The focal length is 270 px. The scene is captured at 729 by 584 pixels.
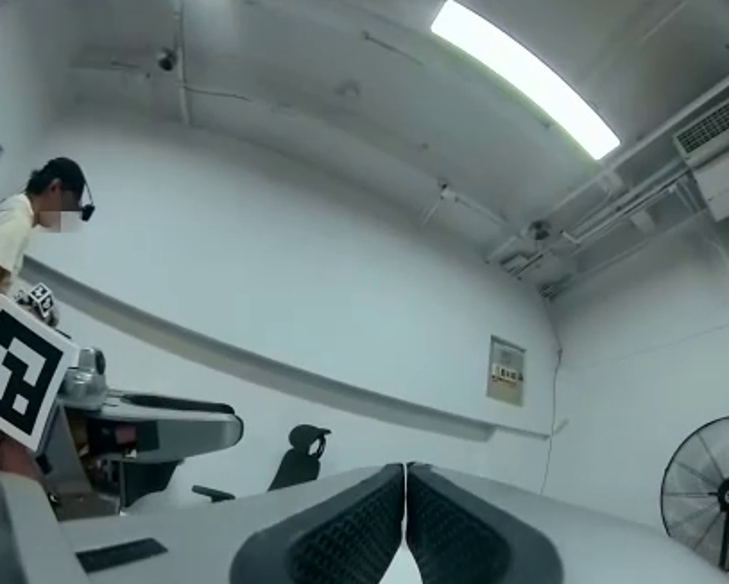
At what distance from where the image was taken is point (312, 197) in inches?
87.11

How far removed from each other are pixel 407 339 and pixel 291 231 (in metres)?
1.185

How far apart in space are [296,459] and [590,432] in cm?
238.9

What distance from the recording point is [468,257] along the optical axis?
8.239ft

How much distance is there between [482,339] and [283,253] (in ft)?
5.782

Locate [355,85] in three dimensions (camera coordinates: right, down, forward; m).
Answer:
(-0.116, -1.602, 1.876)

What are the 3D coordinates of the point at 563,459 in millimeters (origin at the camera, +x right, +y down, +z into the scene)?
(1790, 1520, 1767)

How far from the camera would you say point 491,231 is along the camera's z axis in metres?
2.406

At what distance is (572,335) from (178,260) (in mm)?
3521

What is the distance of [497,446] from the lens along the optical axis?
1859 millimetres

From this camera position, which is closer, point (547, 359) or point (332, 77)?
point (332, 77)

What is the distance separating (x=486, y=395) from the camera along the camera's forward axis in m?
1.981

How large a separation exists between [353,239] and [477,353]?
4.604 ft

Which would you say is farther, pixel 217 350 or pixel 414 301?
pixel 414 301

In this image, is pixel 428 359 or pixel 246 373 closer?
pixel 246 373

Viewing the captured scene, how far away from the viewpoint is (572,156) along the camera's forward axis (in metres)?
1.697

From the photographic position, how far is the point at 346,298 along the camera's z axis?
1950 millimetres

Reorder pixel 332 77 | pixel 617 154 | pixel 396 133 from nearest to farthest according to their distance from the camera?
1. pixel 617 154
2. pixel 332 77
3. pixel 396 133

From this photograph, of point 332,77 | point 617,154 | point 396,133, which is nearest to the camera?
point 617,154

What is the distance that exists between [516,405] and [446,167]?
7.267ft

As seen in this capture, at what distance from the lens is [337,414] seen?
5.678 ft

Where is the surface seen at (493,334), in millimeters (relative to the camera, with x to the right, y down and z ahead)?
(1165, 370, 2242)

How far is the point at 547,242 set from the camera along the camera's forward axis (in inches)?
86.76
